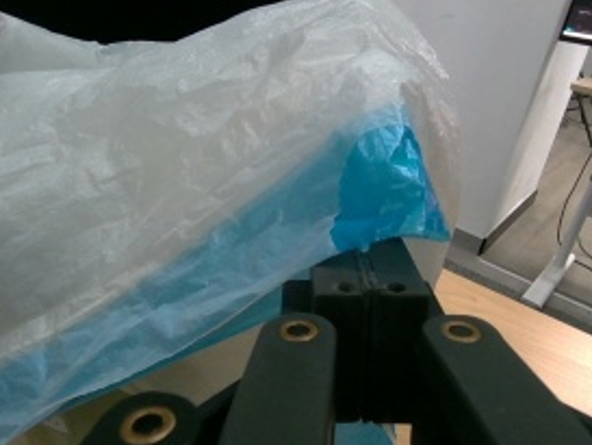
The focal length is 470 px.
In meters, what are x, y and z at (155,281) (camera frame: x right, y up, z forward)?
(-0.036, -0.015, 0.120)

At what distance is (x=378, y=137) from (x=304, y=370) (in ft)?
0.194

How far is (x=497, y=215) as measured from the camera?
6.051 ft

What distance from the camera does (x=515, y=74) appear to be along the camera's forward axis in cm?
159.7

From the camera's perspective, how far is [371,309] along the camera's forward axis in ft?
0.259

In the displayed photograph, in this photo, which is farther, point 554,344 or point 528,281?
point 528,281

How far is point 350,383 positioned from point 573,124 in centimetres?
432.8

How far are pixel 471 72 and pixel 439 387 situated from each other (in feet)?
5.930

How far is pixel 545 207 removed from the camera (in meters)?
2.332

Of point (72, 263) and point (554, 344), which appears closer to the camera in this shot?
point (72, 263)

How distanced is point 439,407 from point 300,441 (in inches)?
1.11

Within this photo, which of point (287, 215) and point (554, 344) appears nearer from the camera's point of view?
point (287, 215)

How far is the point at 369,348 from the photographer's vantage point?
0.081 metres

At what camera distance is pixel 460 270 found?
5.629 feet

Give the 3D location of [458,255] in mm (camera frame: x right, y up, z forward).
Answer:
(632, -126, 1812)

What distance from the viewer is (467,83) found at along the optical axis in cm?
168.8

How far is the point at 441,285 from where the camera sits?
0.507m

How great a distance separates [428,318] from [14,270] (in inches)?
4.44

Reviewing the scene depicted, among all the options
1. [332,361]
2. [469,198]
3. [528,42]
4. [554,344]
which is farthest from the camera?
[469,198]

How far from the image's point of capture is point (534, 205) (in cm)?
233.8

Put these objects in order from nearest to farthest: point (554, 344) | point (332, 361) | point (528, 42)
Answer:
point (332, 361) → point (554, 344) → point (528, 42)

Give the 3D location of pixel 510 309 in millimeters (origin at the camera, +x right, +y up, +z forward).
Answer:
(224, -90, 483)

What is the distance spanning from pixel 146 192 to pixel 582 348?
1.499ft
